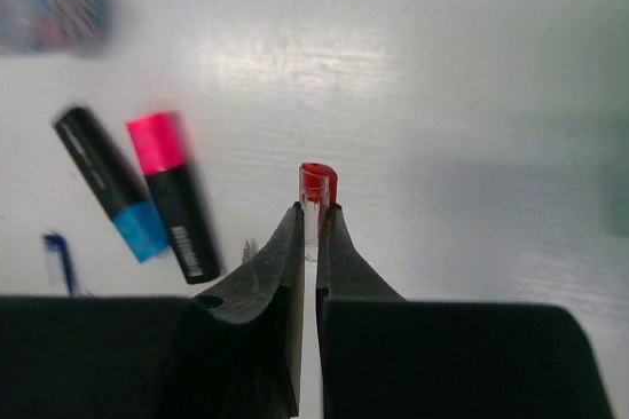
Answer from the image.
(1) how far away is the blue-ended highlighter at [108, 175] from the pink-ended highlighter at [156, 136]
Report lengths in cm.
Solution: 4.6
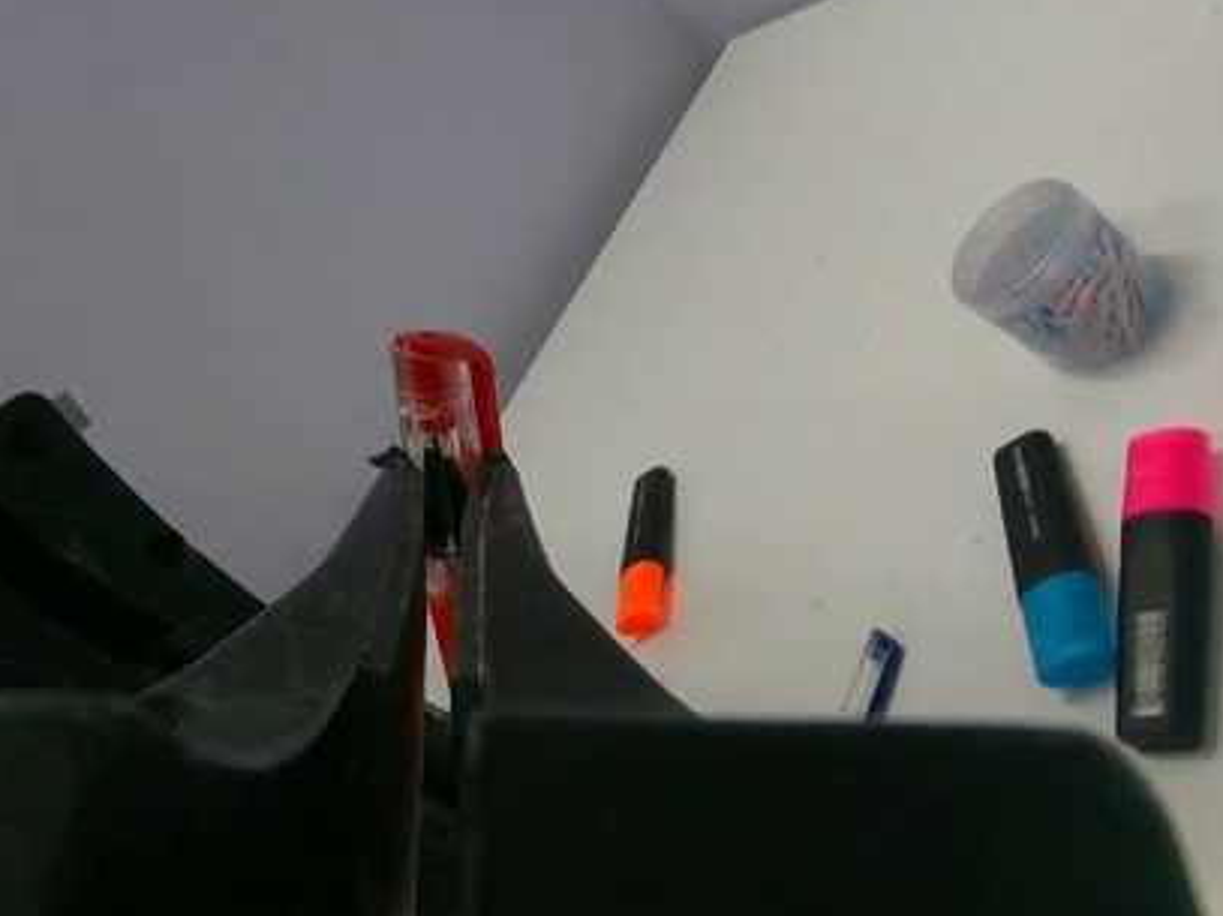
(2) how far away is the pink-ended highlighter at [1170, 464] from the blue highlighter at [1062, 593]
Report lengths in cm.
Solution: 5.4
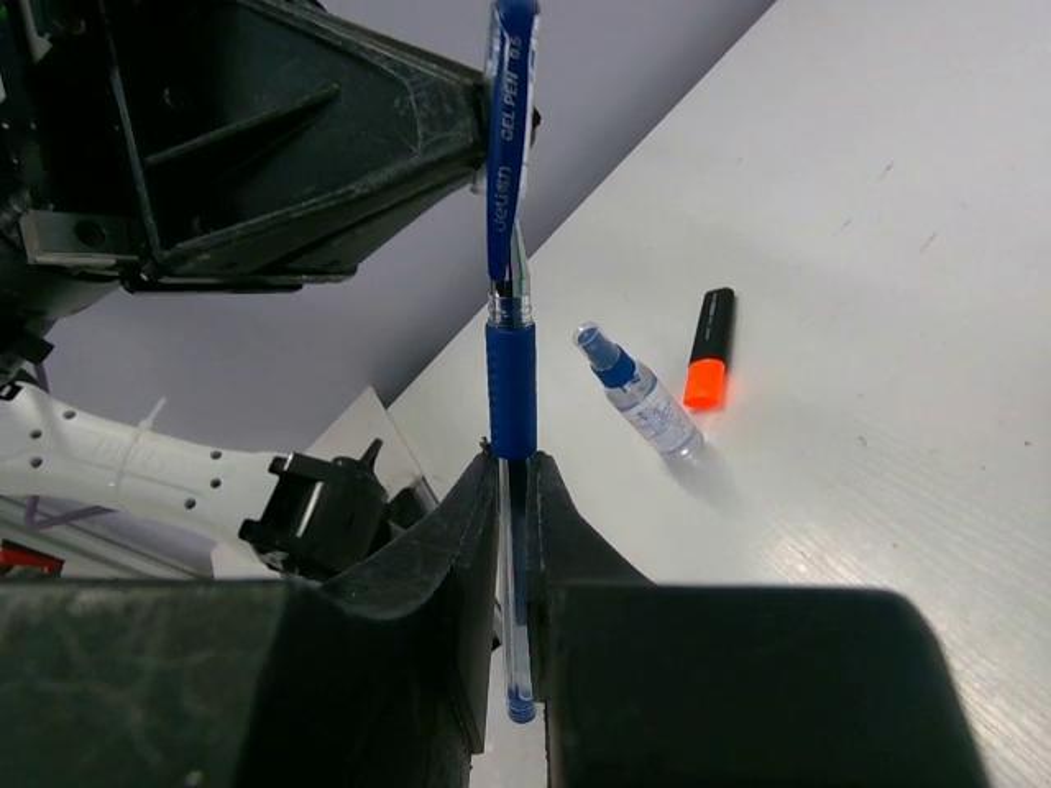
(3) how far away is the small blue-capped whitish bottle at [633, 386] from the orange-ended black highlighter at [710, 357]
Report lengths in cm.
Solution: 9.9
